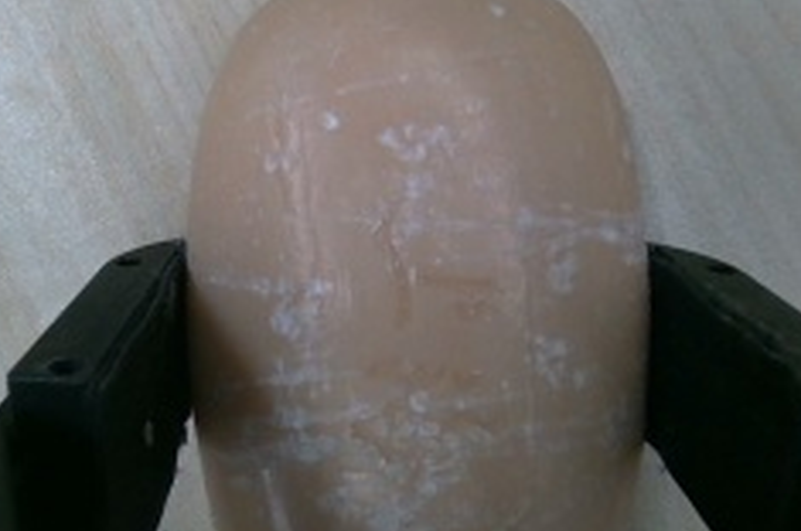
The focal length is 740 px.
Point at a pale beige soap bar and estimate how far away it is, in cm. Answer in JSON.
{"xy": [417, 250], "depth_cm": 7.1}
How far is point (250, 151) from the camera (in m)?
0.075
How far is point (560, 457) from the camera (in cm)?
7.4
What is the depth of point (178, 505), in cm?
11.4
